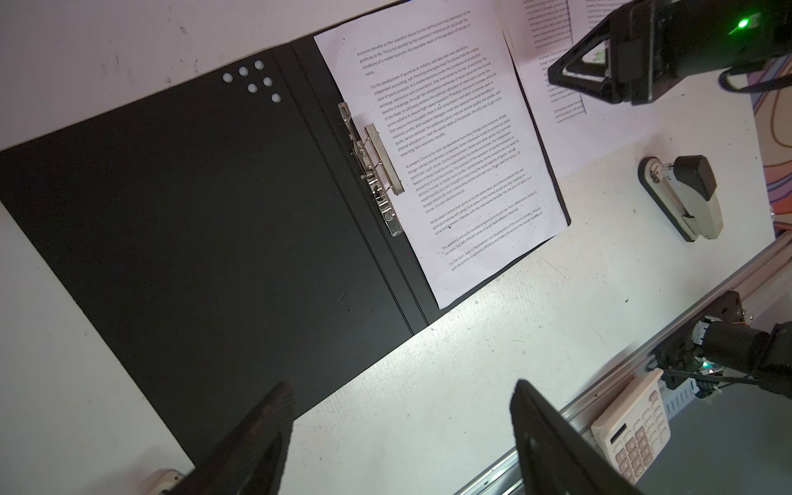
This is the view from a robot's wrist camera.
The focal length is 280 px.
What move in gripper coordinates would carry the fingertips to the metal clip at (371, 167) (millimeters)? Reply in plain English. The hand-frame displacement from the fingertips to the metal clip at (371, 167) is 24 mm left, 24 mm up and 230 mm forward.
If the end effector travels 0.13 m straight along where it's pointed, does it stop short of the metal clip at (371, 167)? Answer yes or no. Yes.
